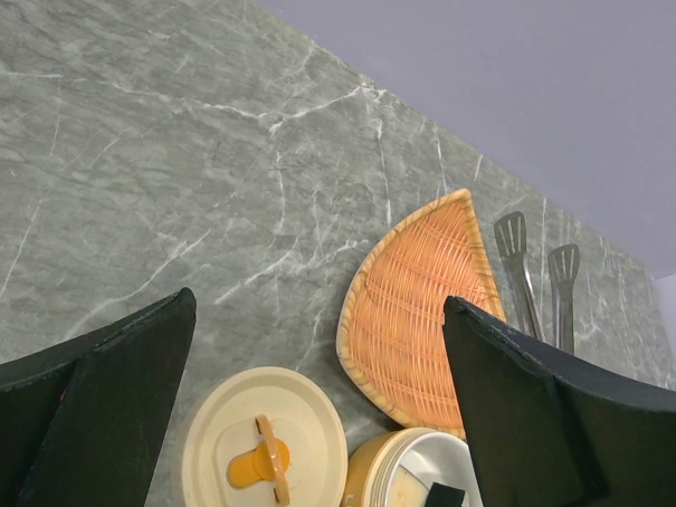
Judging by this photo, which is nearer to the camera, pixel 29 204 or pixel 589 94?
pixel 29 204

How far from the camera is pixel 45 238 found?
0.265 m

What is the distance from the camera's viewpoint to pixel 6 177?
26.5 cm

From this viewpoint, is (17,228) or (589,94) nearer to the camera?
(17,228)

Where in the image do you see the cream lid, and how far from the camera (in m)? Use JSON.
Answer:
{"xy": [264, 456], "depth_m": 0.271}

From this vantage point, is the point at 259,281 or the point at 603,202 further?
the point at 603,202

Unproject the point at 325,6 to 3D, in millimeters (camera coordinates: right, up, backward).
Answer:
(-13, 268, -469)

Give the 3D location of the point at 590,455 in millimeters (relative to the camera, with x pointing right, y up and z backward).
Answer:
(37, -30, -64)

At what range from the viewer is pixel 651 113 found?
54.7cm

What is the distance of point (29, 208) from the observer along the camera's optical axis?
0.873 feet

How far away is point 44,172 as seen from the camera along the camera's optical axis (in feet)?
0.912

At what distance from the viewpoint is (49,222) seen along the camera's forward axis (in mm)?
269

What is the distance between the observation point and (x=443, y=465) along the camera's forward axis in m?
0.327

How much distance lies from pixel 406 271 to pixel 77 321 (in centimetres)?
26.7

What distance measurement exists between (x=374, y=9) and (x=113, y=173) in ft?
1.085

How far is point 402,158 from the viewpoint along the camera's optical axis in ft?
1.671

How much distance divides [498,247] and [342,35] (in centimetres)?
31.9

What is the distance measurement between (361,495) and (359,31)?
0.459 metres
